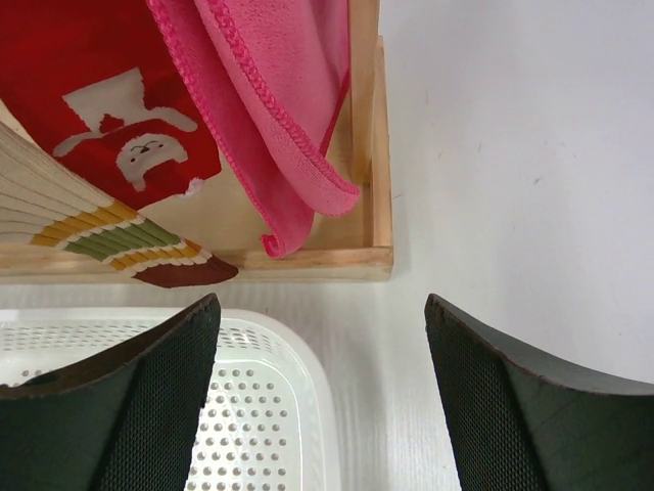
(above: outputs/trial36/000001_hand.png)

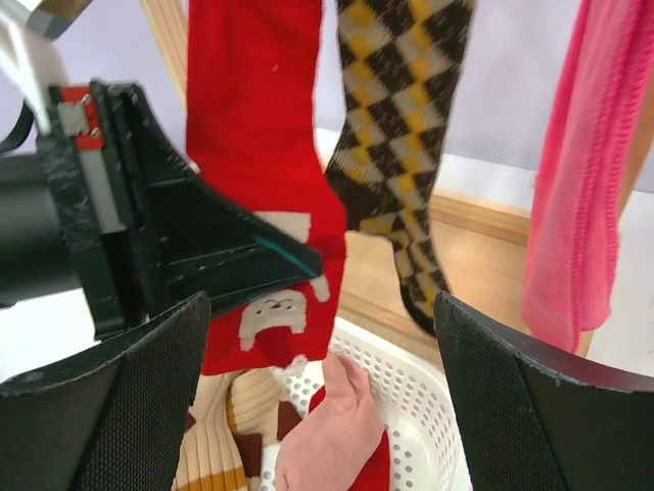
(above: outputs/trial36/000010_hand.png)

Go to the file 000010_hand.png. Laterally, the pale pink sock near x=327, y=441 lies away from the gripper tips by 0.4cm right.
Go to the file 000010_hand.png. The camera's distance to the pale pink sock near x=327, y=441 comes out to 35.4cm.
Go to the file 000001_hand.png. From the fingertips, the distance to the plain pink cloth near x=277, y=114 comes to 7.4cm.
